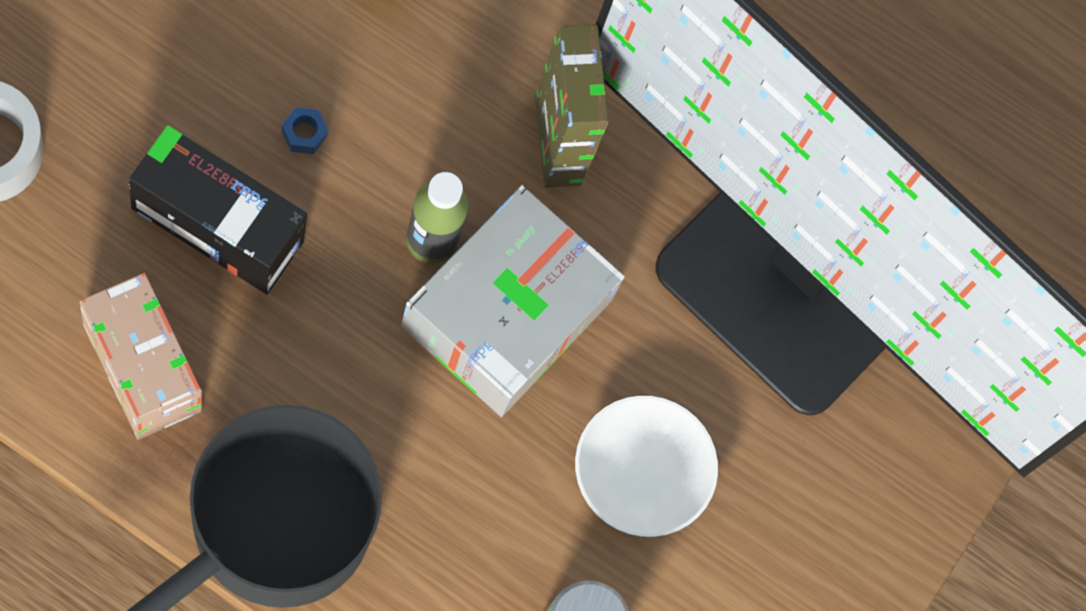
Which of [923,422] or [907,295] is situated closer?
[907,295]

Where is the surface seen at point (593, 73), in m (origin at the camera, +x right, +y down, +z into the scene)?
(0.045, -0.211, 2.417)

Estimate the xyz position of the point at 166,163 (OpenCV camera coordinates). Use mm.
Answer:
(-345, -130, 2439)

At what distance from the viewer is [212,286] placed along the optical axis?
2.506m

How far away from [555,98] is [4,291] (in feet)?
1.784

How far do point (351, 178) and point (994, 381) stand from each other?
644 mm

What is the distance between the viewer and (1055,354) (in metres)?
2.227

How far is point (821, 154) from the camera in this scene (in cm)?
228.3

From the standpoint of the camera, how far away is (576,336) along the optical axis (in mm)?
2526

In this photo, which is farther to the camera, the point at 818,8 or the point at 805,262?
the point at 818,8

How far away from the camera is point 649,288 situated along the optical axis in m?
2.558

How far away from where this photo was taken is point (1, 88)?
8.151 feet

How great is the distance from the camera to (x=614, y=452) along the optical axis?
2.504 metres

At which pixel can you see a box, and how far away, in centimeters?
(141, 356), 239.4 centimeters

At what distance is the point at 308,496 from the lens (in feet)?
8.061

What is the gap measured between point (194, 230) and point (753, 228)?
54.0 cm

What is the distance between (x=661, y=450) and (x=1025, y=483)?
0.887 m
